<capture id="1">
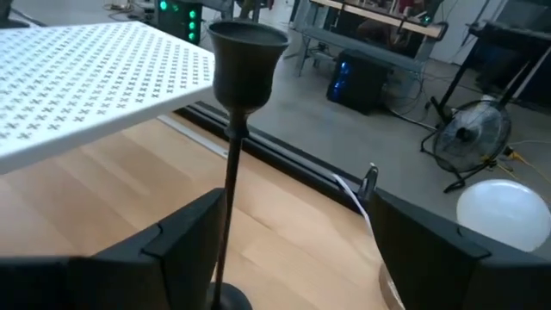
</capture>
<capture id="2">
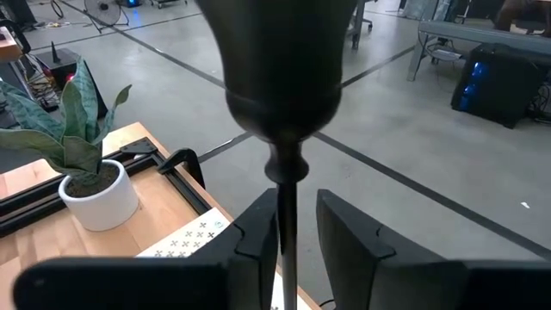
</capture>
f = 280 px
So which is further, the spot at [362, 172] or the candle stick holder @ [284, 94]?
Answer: In this photo, of the spot at [362, 172] and the candle stick holder @ [284, 94], the more distant one is the spot at [362, 172].
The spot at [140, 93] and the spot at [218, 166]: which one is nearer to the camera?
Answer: Of the two, the spot at [140, 93] and the spot at [218, 166], the one nearest the camera is the spot at [218, 166].
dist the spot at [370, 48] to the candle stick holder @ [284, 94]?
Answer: The straight-line distance between the spot at [370, 48] and the candle stick holder @ [284, 94] is 3.87 metres.
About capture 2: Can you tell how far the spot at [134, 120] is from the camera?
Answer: The camera is separated from the spot at [134, 120] by 2.36 metres.
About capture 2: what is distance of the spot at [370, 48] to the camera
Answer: The depth of the spot at [370, 48] is 3.50 metres.
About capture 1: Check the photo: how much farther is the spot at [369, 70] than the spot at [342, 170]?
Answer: The distance from the camera to the spot at [369, 70] minus the distance to the spot at [342, 170] comes out to 0.67 metres.
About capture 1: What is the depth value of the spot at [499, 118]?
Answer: The camera sees the spot at [499, 118] at a depth of 1.78 metres.
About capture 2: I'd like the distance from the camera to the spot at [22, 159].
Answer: As far as I can tell, the spot at [22, 159] is 1.97 metres from the camera.
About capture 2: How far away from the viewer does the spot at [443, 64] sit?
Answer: The spot at [443, 64] appears at a camera distance of 2.99 metres.
